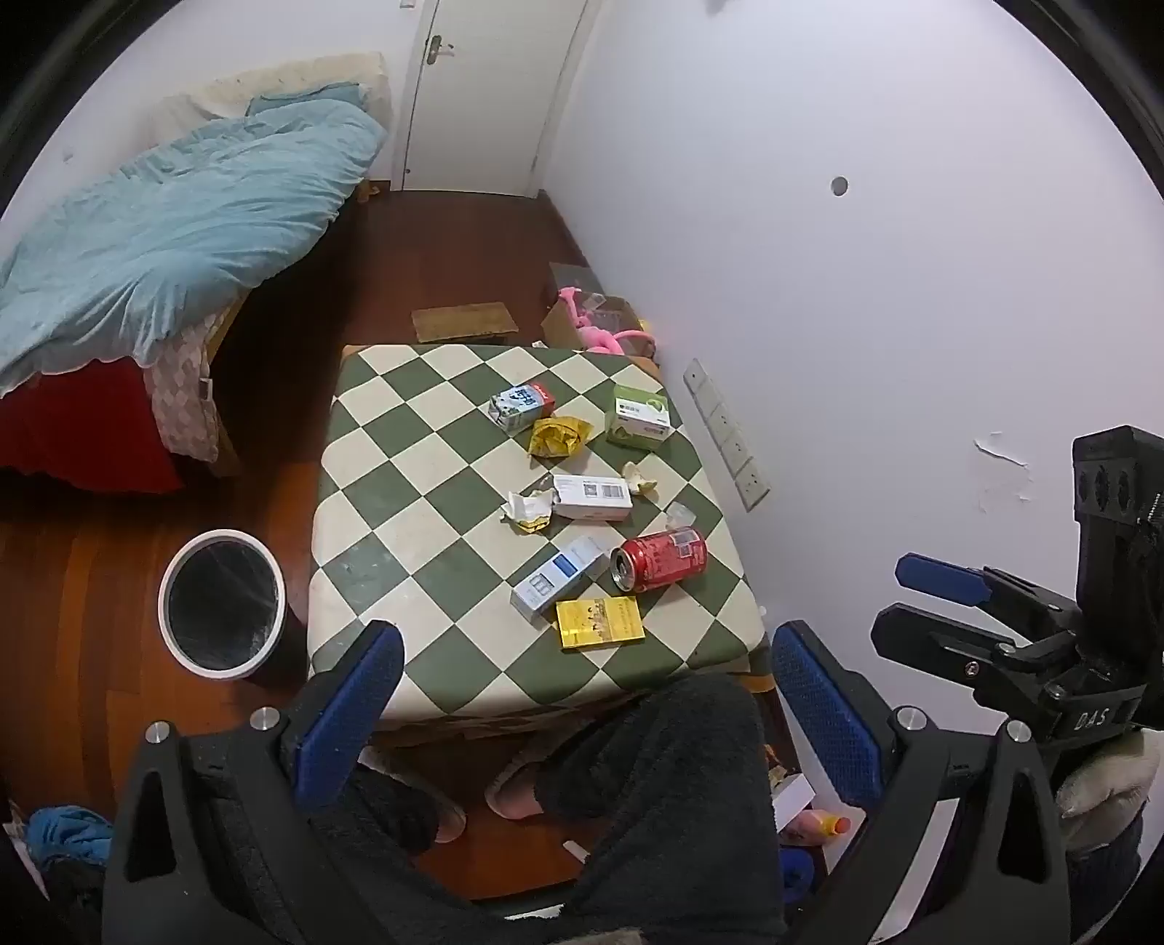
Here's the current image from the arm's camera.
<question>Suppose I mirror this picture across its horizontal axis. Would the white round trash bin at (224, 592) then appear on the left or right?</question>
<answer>Left.</answer>
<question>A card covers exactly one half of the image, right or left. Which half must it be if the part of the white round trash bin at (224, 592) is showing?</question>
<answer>Right.</answer>
